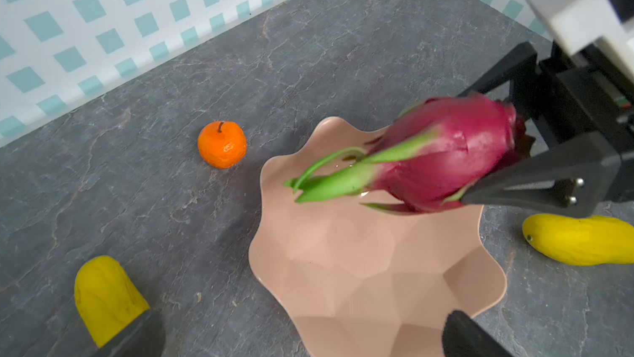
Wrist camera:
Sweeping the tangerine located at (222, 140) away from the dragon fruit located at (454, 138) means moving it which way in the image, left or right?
left
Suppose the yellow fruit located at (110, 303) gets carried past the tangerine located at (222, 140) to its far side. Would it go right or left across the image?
right
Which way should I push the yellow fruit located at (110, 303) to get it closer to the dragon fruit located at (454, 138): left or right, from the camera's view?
right
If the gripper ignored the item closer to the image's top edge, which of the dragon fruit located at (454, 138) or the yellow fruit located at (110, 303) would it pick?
the yellow fruit
